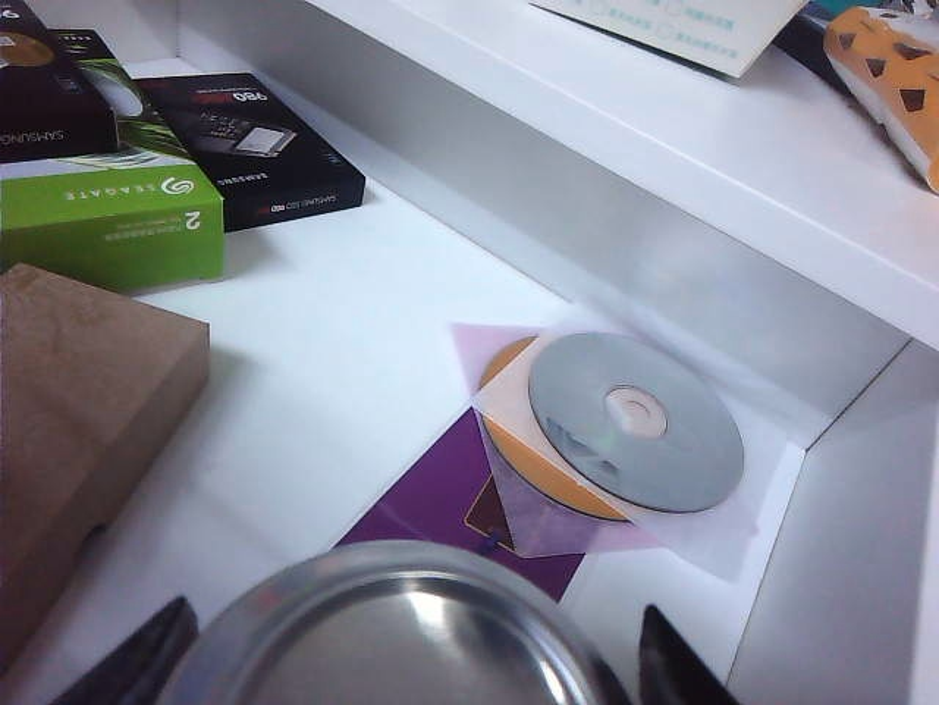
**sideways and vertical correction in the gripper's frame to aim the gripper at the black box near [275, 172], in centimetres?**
12 centimetres left and 4 centimetres down

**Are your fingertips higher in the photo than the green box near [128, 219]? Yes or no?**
No

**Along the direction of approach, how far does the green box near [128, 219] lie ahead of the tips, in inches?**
8 inches

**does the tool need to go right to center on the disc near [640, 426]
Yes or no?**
Yes

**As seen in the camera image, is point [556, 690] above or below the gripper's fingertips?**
Below

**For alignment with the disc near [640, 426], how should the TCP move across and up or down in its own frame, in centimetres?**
9 centimetres right and 13 centimetres down

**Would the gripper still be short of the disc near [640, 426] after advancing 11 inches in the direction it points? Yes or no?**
No

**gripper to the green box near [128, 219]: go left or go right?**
Left

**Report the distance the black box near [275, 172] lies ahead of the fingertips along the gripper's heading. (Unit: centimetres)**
33 centimetres

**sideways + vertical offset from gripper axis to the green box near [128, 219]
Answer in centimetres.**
15 centimetres left and 2 centimetres down

